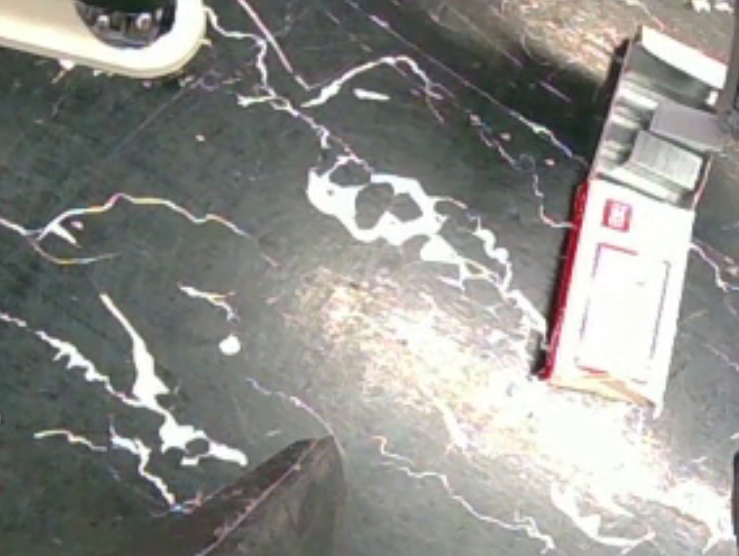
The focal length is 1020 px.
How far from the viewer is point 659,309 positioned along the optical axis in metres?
0.327

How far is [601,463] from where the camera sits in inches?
13.03

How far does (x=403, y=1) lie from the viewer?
34.1cm

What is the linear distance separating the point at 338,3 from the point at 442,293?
0.099 meters

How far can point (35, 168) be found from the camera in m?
0.319

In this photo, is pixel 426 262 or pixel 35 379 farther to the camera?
pixel 426 262

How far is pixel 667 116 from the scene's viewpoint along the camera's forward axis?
341mm

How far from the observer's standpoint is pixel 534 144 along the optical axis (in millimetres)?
342

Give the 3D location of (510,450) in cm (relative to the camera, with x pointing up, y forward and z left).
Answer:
(-5.6, 32.7, -4.6)

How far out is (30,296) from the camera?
1.030ft

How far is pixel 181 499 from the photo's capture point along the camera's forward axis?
0.312 metres

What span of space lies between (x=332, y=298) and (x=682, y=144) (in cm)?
12.9

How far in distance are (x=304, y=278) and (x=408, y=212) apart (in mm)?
40

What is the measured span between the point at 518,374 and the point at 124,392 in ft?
0.397

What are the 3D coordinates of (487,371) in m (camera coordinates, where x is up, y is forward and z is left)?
(-0.031, 0.330, -0.039)

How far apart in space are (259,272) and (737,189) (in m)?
0.169

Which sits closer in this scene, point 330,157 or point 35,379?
point 35,379

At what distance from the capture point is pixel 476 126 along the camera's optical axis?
13.36 inches

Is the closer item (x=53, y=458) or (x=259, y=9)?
(x=53, y=458)

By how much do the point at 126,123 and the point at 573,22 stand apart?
15.0cm

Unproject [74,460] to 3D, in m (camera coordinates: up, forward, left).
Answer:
(-0.053, 0.310, 0.084)
